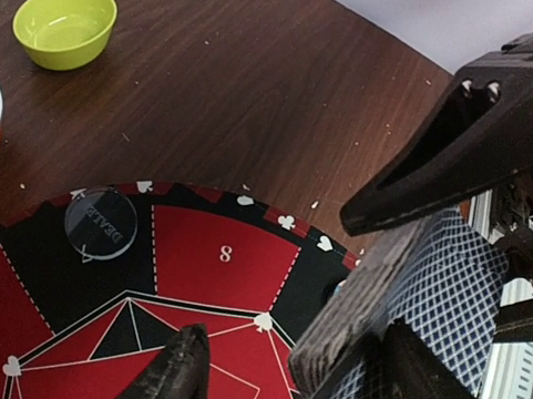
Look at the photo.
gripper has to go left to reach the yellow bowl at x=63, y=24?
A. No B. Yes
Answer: B
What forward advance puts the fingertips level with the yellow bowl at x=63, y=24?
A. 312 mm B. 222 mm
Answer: A
